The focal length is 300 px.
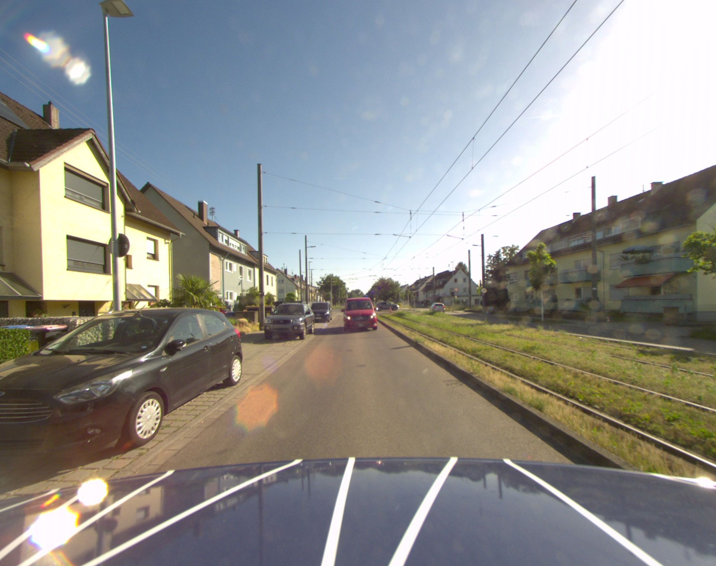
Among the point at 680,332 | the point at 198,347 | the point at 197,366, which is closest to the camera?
the point at 197,366

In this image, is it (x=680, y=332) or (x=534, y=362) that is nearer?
(x=534, y=362)

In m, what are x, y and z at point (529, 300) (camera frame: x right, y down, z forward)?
(20.98, 2.25, 37.39)

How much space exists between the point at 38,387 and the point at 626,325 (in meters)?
27.5

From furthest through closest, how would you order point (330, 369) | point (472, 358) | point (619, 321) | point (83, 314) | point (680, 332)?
point (619, 321) → point (680, 332) → point (83, 314) → point (472, 358) → point (330, 369)

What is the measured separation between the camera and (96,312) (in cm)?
1363

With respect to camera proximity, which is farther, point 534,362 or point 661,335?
point 661,335

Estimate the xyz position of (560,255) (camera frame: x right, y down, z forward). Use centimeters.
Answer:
(2194, -292, 3355)

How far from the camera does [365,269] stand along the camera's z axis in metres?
37.6

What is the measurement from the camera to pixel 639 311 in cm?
2316

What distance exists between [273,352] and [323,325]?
13650 mm

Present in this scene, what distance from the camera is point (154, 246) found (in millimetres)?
18217

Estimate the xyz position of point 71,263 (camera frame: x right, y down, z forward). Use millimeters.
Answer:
(-11323, -764, 11796)

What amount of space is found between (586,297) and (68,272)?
3874 centimetres

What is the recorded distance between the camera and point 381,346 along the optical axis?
39.7 ft

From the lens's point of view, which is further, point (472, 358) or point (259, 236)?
point (259, 236)

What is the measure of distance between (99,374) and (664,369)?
1074 cm

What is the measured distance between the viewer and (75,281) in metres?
11.6

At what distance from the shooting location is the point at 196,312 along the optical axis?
13.9 metres

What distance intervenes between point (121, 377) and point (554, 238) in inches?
1837

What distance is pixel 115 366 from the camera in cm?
334

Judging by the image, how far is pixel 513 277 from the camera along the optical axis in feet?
144

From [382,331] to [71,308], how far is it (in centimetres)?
1471
